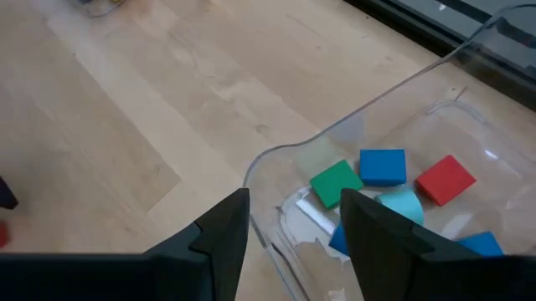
Input: Horizontally in the camera view, the space between the red block at (445,180) and the green cube at (337,178) lies on which side of the green cube at (337,178), right or left?
(A) left
(B) right
Output: (B)
Input: Which side edge of the image is the red block at (445,180) not nearer to than the green cube at (337,178), left or right?
(A) right
(B) left
Output: (B)
